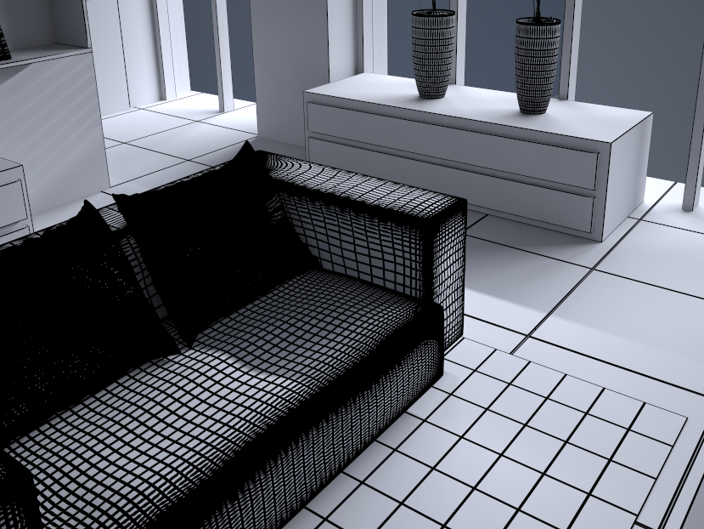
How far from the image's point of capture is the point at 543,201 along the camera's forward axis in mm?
3306

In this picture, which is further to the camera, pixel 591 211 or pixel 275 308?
pixel 591 211

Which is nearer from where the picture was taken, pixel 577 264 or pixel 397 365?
pixel 397 365

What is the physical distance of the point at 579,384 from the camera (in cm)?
234

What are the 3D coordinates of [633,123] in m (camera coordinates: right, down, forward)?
(1.25, -0.62, 3.27)

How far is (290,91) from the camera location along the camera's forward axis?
4.42 meters

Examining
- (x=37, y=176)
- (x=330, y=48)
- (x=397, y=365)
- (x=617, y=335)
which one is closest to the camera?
(x=397, y=365)

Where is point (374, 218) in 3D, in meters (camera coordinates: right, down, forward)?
(0.07, -0.13, 2.20)

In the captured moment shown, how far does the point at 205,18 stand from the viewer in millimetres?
9848

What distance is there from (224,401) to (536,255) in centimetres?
174

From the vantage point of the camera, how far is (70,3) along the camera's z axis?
3261 millimetres

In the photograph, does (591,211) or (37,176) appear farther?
(37,176)

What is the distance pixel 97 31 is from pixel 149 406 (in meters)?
4.01

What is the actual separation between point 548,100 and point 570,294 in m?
1.04

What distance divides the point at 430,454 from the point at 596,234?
1.56 meters

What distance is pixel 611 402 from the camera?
226 centimetres

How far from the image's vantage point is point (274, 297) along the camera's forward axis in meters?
2.27

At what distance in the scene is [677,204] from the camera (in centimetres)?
360

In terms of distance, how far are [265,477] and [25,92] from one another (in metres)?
2.53

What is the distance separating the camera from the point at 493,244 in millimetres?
3241

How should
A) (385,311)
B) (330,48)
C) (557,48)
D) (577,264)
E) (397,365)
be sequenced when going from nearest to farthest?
1. (397,365)
2. (385,311)
3. (577,264)
4. (557,48)
5. (330,48)

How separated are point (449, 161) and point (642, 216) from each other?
93cm

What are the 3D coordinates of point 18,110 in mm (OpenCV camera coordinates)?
(-1549, -711, 3416)
